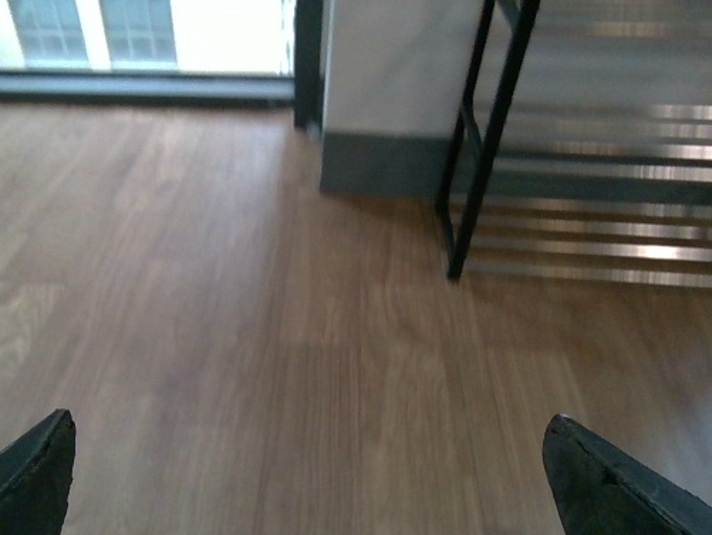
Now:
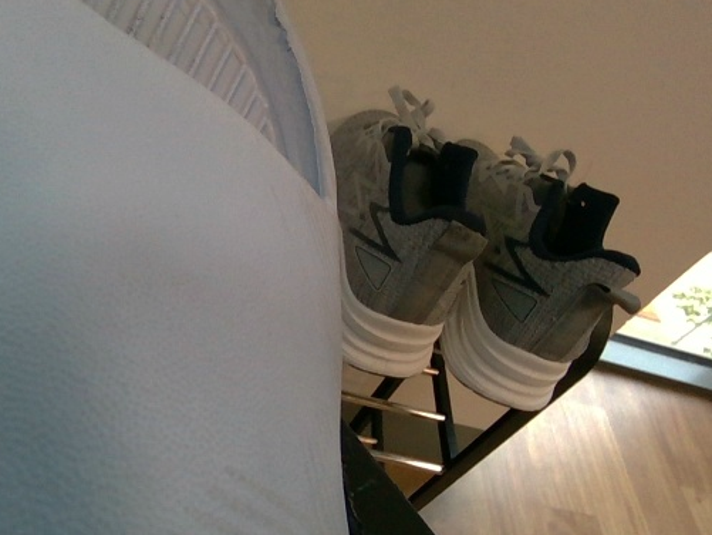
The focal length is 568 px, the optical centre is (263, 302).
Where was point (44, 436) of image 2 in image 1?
out of view
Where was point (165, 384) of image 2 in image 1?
out of view
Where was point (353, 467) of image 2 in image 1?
on the gripper
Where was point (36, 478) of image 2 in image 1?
out of view
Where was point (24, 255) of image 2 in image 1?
out of view
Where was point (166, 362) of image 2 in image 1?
out of view
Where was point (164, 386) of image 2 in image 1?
out of view
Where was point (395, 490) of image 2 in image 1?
on the gripper
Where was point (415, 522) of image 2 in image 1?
on the gripper
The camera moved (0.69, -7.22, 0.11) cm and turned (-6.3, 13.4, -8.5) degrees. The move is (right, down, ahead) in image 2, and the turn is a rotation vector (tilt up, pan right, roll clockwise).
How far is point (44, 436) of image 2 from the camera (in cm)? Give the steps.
Same point in image 1: out of view, so can't triangulate
Estimated depth ≈ 6.1 cm
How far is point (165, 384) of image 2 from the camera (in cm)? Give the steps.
Same point in image 1: out of view, so can't triangulate
Estimated depth ≈ 6.9 cm
